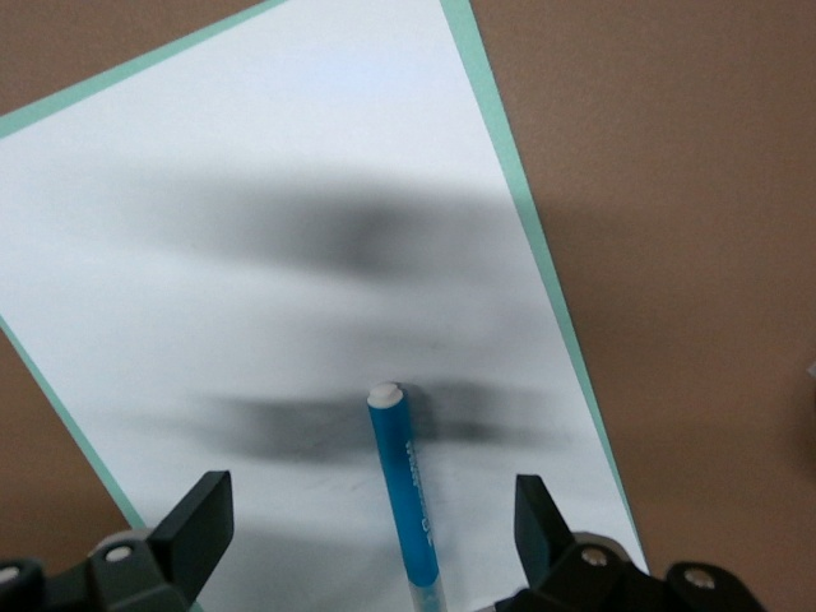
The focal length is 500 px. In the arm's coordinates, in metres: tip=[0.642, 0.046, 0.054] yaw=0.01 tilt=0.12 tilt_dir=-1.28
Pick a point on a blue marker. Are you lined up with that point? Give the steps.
Blue marker: pixel (386, 398)
Where the gripper would land: (380, 428)
Gap right in the image ≈ 0.003 m
Gap up in the image ≈ 0.011 m
Image right, in the arm's axes = (cos(yaw), sin(yaw)) = (cos(0.01), sin(0.01)) = (1.000, 0.010)
Image up, in the arm's axes = (-sin(yaw), cos(yaw)) = (-0.010, 1.000)
Move = gap right * image right + gap up * image up = 0.003 * (1.000, 0.010) + 0.011 * (-0.010, 1.000) = (0.003, 0.011) m
New position = tip + move = (0.642, 0.046) + (0.003, 0.011) = (0.645, 0.057) m
Length of the move = sqrt(0.003^2 + 0.011^2) = 0.011 m
Lined up (within 0.02 m)? 0.011 < 0.02, so yes
